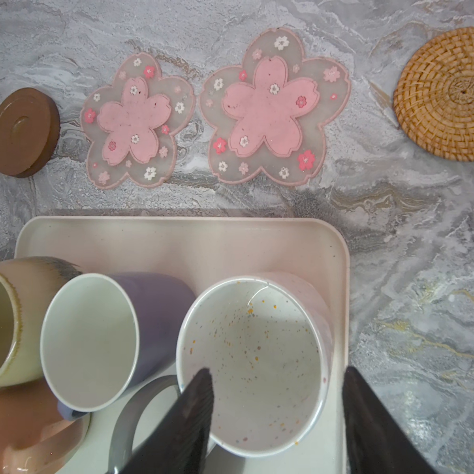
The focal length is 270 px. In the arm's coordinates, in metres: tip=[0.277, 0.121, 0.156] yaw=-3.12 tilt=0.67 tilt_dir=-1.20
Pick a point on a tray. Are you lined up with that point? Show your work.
Tray: at (203, 251)
Going straight down, the gripper lands at: (316, 319)
Gap right in the image ≈ -0.109 m
Gap up in the image ≈ 0.058 m
Image right, in the arm's axes = (cos(yaw), sin(yaw)) = (cos(-3.12), sin(-3.12)) = (-1.000, -0.022)
Image up, in the arm's axes = (-sin(yaw), cos(yaw)) = (0.022, -1.000)
Move = gap right * image right + gap up * image up = -0.109 * (-1.000, -0.022) + 0.058 * (0.022, -1.000) = (0.110, -0.056) m
New position = tip + move = (0.277, 0.121) + (0.110, -0.056) = (0.387, 0.065) m
Distance to move = sqrt(0.110^2 + (-0.056)^2) = 0.123 m
Lined up (within 0.02 m)? 0.123 >= 0.02, so no
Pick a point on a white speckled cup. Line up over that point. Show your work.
White speckled cup: at (256, 328)
Going straight down, the gripper lands at: (316, 319)
Gap right in the image ≈ -0.051 m
Gap up in the image ≈ -0.008 m
Image right, in the arm's axes = (cos(yaw), sin(yaw)) = (cos(-3.12), sin(-3.12)) = (-1.000, -0.022)
Image up, in the arm's axes = (-sin(yaw), cos(yaw)) = (0.022, -1.000)
Move = gap right * image right + gap up * image up = -0.051 * (-1.000, -0.022) + (-0.008) * (0.022, -1.000) = (0.051, 0.009) m
New position = tip + move = (0.277, 0.121) + (0.051, 0.009) = (0.328, 0.130) m
Distance to move = sqrt(0.051^2 + 0.009^2) = 0.052 m
Lined up before the move (within 0.02 m)? 0.052 >= 0.02, so no
